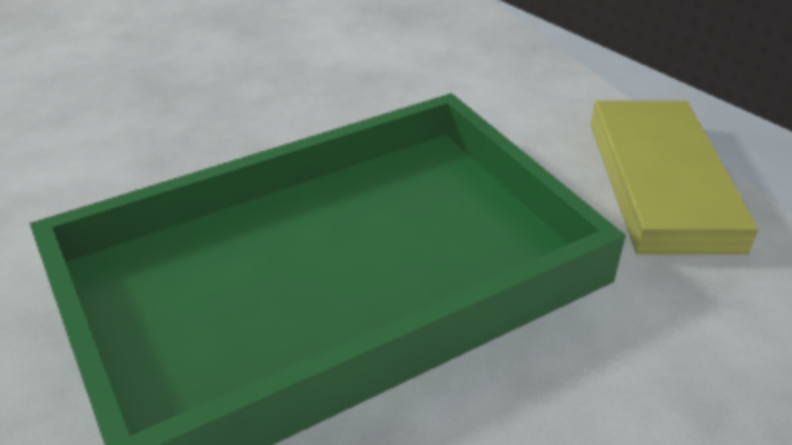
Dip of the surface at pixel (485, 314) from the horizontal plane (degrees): 90 degrees
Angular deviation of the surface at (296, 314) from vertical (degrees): 90 degrees
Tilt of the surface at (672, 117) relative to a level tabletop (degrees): 0 degrees
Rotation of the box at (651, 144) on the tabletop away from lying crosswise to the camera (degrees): 90 degrees
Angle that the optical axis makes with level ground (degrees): 40 degrees
